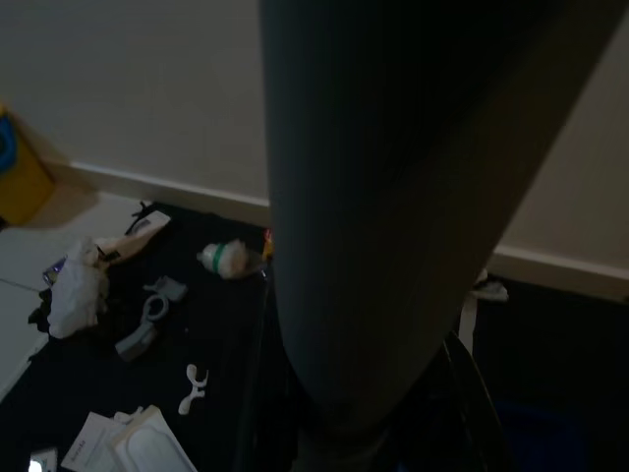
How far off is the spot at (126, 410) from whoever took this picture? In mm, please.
Around 669 millimetres.
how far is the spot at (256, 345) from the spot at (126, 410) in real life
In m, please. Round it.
Around 0.73 metres.
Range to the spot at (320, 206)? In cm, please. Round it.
Around 5 centimetres.
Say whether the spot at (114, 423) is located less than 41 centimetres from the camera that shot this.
No.
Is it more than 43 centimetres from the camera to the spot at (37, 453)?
Yes.
